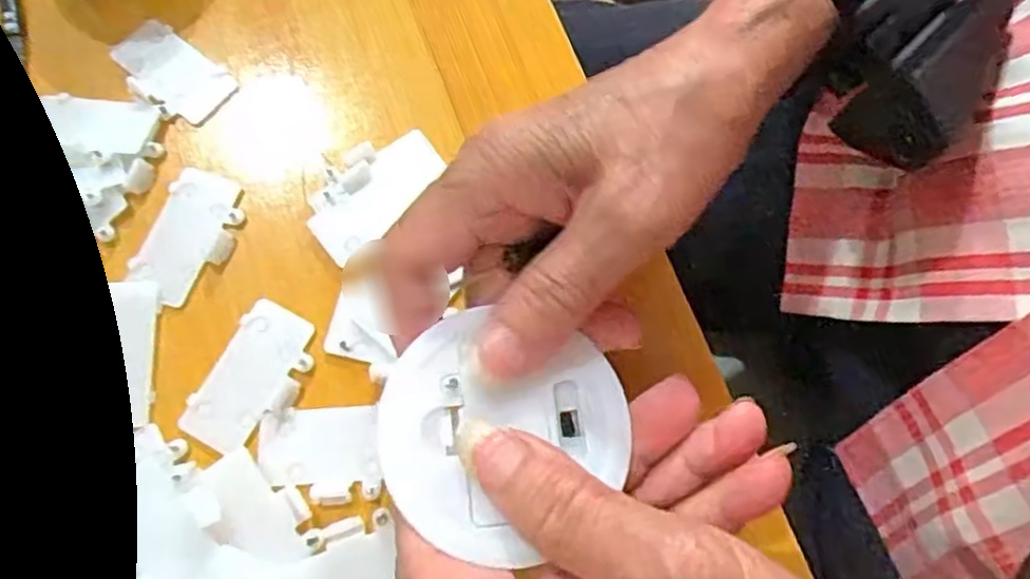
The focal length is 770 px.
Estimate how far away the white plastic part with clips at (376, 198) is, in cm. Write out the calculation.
Edge pixels: (317, 240), (434, 148)
True size: about 5.4 cm
Size in pixels = sqrt((434 - 317)^2 + (240 - 148)^2) = 149 px
Depth = focal length * true size / size in pixels = 770 * 5.4 / 149 = 27.9 cm
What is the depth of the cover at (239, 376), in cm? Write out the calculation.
Edge pixels: (296, 315), (207, 447)
True size: about 5.2 cm
Size in pixels = sqrt((296 - 207)^2 + (447 - 315)^2) = 159 px
Depth = focal length * true size / size in pixels = 770 * 5.2 / 159 = 25.2 cm
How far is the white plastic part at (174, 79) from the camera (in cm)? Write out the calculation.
Edge pixels: (125, 38), (218, 109)
True size: about 4.4 cm
Size in pixels = sqrt((218 - 125)^2 + (109 - 38)^2) = 117 px
Depth = focal length * true size / size in pixels = 770 * 4.4 / 117 = 29.0 cm
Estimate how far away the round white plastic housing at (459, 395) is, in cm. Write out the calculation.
Edge pixels: (489, 305), (489, 568)
True size: about 7.1 cm
Size in pixels = 568 - 305 = 263 px
Depth = focal length * true size / size in pixels = 770 * 7.1 / 263 = 20.8 cm
